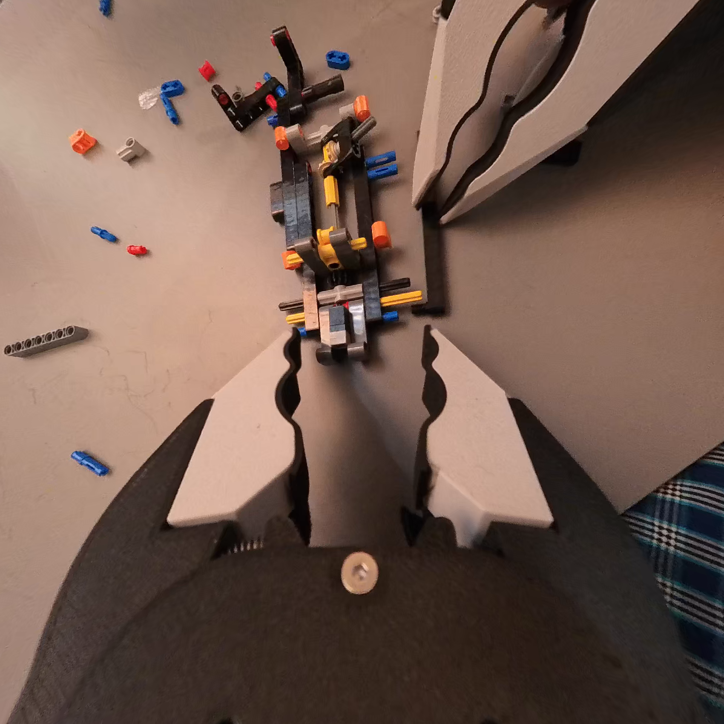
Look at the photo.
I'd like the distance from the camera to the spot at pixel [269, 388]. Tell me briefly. About 0.095 m from the camera.
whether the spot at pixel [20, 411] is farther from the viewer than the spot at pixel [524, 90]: yes
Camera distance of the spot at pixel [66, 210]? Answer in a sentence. It's roughly 0.214 m from the lens.
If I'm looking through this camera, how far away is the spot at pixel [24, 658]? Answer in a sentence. Its depth is about 0.170 m.
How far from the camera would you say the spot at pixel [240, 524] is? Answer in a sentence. I'd say 0.062 m.
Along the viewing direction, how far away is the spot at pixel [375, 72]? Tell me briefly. 0.183 m or so.
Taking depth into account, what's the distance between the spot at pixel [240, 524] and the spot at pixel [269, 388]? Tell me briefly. Estimated: 0.042 m.
